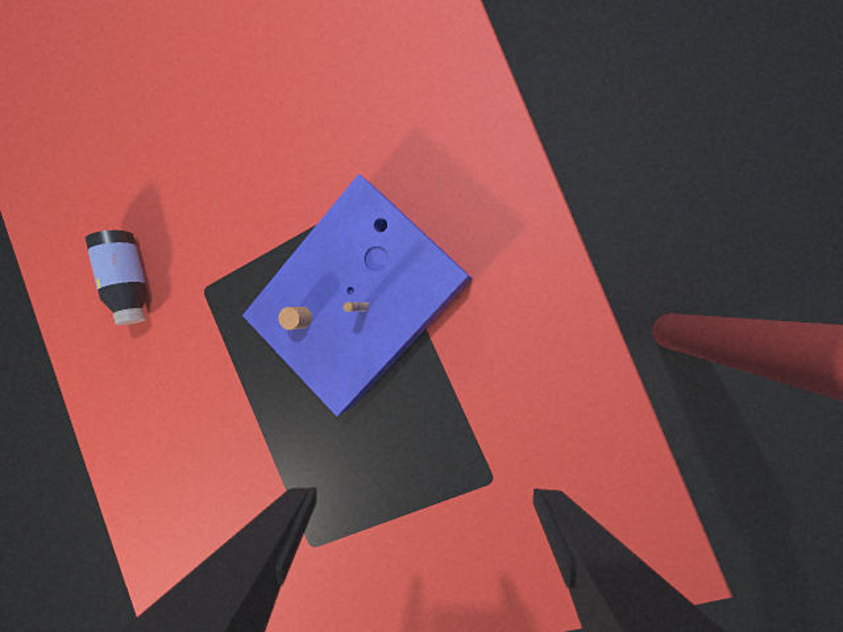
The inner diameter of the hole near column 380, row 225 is 0.014 m.
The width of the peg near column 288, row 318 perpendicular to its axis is 0.022 m.
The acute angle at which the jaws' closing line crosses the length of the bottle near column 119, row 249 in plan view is 74°.
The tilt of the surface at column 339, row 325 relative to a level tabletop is 0°.
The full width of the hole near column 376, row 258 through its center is 0.025 m.
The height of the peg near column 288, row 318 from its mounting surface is 0.026 m.
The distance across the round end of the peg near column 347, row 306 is 0.009 m.
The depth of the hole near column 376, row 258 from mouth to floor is 0.005 m.
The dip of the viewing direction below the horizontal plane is 77°.
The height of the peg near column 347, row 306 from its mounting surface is 0.042 m.
